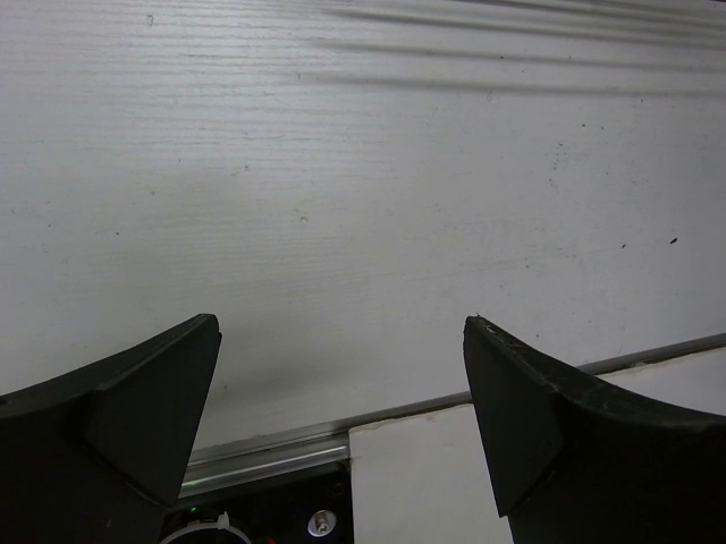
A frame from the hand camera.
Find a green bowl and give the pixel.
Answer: no green bowl in this image
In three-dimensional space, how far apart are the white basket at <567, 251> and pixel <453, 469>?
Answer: can't see any white basket
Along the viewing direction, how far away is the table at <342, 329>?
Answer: around 28.1 cm
